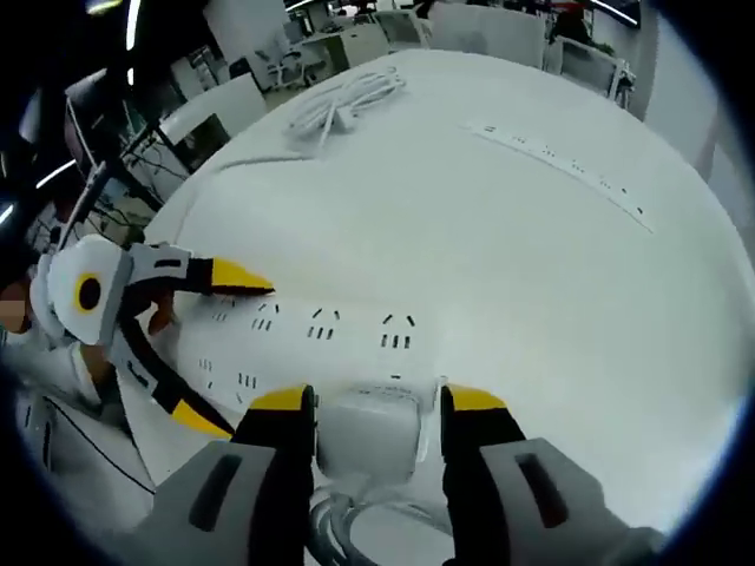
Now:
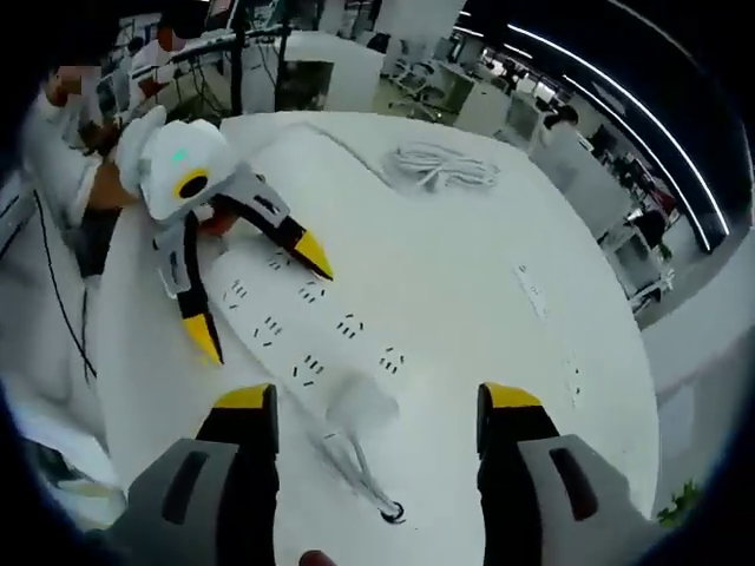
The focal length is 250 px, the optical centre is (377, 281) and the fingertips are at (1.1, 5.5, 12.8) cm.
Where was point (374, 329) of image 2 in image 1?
[354, 306]
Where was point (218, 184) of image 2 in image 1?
[117, 277]
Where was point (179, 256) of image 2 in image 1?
[135, 362]
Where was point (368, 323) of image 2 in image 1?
[343, 306]
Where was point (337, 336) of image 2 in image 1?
[314, 346]
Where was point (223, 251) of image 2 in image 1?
[178, 337]
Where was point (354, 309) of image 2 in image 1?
[320, 301]
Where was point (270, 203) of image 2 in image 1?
[173, 259]
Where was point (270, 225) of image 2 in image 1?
[182, 280]
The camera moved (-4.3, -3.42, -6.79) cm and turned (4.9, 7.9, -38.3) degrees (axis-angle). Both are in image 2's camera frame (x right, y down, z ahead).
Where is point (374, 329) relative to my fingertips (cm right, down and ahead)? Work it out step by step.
Match in image 1: (354, 306)
Lens distortion: small
Without the rotation = (354, 306) rotated by (-4.9, -7.9, 38.3) degrees = (303, 295)
Shift in x = 303 - 374 = -71 px
Pixels from centre = 303 - 377 = -74 px
Depth = (focal length · move right - pixels from centre · move ahead) / shift = (250 · (-4.3) - (-74) · (-6.79)) / (-71) = (-1075 - 502.46) / (-71) = -1577.46 / (-71) = 22.2 cm
Right of the camera = (x - centre x) · depth / focal length = (374 - 377) · 22.2 / 250 = -0.3 cm
Down from the camera = (y - centre y) · depth / focal length = (329 - 281) · 22.2 / 250 = 4.3 cm
Offset = (right, down, depth) - fingertips = (-0.3, 4.3, 22.2) - (1.1, 5.5, 12.8) = (-1.4, -1.2, 9.4) cm
If I closed now, would that point be between the fingertips? no
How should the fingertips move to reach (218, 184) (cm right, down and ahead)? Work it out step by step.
Match in image 1: (117, 277)
Lens distortion: too large to triangulate
Depth ≈ 15.6 cm
Right of the camera ≈ -12.4 cm
Down from the camera ≈ -7.6 cm
Offset = (right, down, depth) - fingertips = (-12.4, -7.6, 15.6) - (1.1, 5.5, 12.8) = (-13.5, -13.1, 2.8) cm
If I closed now, would that point be between the fingertips? no
